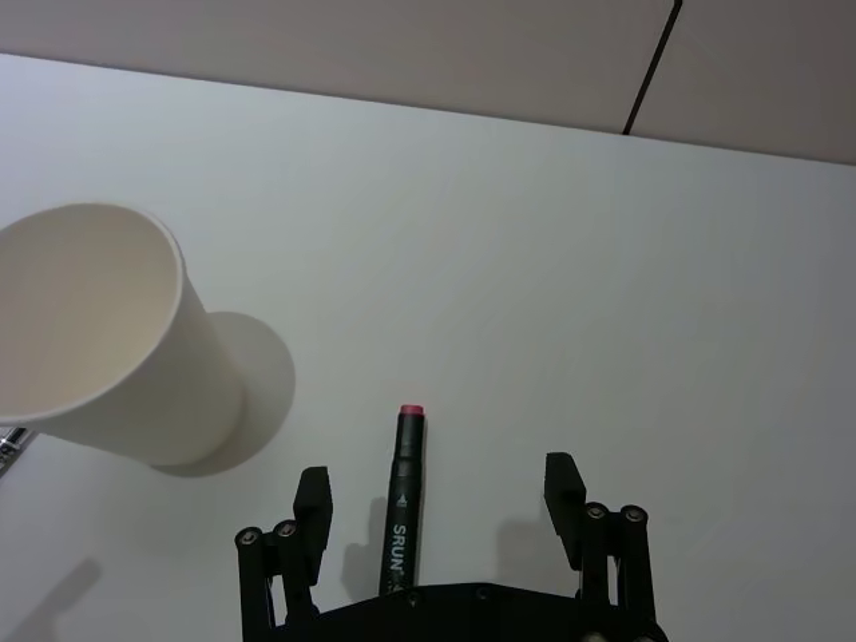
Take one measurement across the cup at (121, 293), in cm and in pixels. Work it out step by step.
True size: about 9.9 cm
Edges: (121, 207), (121, 454)
Size in the image = 454 - 207 = 247 px
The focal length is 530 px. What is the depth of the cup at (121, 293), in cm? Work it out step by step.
Depth = focal length * true size / size in the image = 530 * 9.9 / 247 = 21.2 cm
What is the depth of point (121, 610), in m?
0.240
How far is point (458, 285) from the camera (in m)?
0.320
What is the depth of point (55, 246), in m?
0.206
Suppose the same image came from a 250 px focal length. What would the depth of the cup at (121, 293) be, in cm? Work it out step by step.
Depth = focal length * true size / size in the image = 250 * 9.9 / 247 = 10.0 cm
